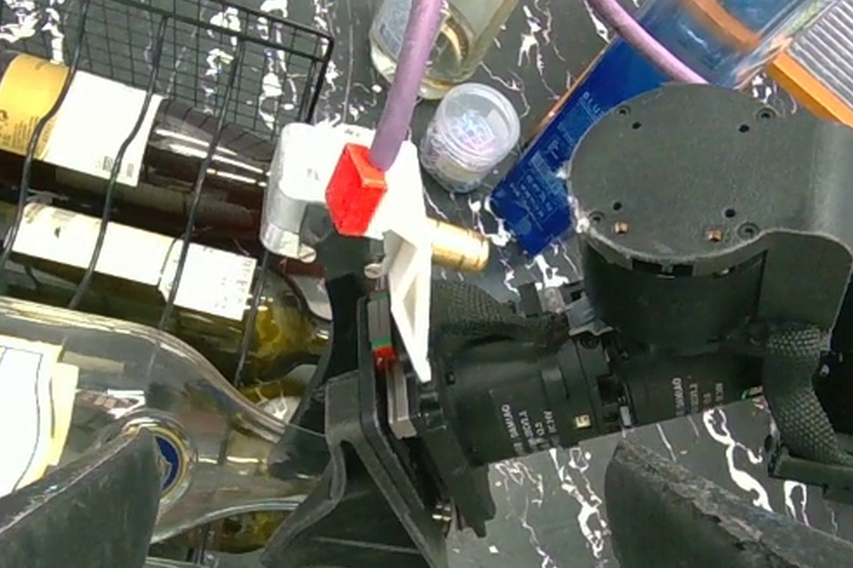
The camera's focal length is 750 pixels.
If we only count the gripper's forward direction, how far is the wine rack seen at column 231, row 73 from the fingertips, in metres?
0.408 metres
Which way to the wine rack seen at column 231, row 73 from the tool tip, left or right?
left
